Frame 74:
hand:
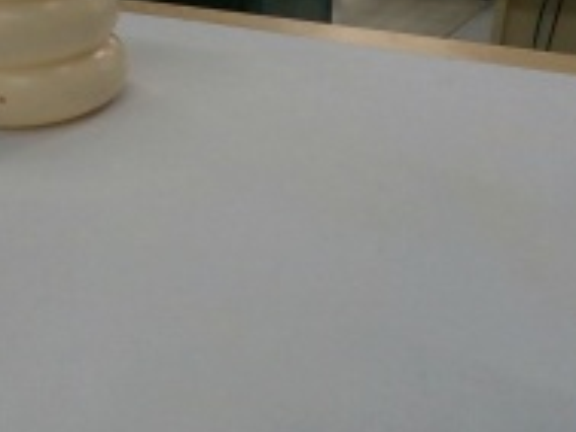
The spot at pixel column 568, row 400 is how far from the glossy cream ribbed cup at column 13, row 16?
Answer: 28.0 cm.
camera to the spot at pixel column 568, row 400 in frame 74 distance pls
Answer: 18.2 cm.
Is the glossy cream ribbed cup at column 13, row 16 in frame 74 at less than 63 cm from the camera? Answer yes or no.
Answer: Yes.
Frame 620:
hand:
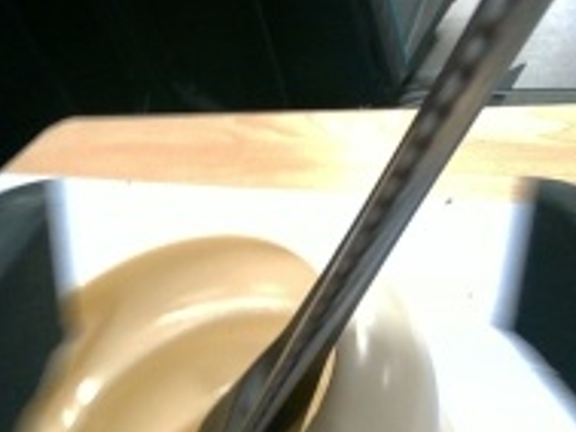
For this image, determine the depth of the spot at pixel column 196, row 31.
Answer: 134.9 cm.
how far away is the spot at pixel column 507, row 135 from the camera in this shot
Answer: 34.4 cm.
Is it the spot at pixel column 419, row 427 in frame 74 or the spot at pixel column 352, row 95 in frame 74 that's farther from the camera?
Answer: The spot at pixel column 352, row 95 in frame 74.
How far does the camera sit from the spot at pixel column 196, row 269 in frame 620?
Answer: 15.3 cm.
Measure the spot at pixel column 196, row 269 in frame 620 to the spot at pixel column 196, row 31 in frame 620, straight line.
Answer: 126.8 cm.
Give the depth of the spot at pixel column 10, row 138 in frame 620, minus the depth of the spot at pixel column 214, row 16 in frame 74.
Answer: 66.7 cm.
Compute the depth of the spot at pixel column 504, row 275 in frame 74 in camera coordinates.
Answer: 23.2 cm.
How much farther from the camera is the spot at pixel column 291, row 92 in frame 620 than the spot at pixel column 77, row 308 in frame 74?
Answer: 119.1 cm.
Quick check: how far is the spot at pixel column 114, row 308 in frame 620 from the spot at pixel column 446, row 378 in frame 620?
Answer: 12.0 cm.
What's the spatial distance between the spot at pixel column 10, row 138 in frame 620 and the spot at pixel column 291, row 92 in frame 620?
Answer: 57.3 cm.
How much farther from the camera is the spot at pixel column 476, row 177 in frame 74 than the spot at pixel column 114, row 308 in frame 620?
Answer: 13.6 cm.
